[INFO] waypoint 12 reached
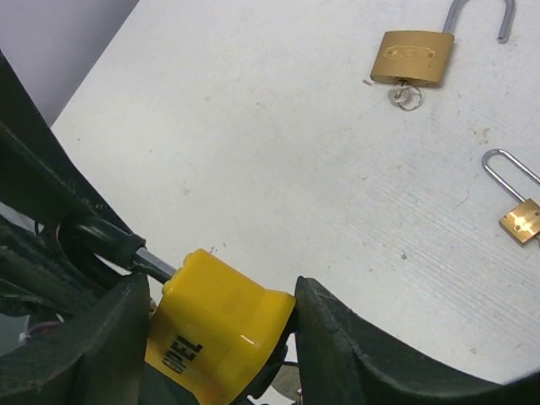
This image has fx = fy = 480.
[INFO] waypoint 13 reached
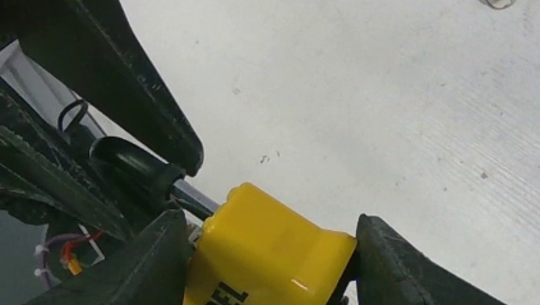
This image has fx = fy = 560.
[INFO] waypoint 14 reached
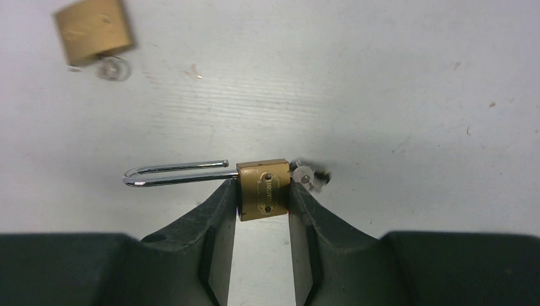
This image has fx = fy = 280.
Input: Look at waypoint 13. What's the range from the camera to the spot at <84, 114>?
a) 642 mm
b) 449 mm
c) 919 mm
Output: a
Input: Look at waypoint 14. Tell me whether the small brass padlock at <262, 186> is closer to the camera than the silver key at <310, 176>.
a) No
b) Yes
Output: b
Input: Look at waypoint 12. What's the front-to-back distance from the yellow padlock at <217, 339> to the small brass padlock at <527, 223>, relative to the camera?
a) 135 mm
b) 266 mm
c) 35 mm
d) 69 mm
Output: b
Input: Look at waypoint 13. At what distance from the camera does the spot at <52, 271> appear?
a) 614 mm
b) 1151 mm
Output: a
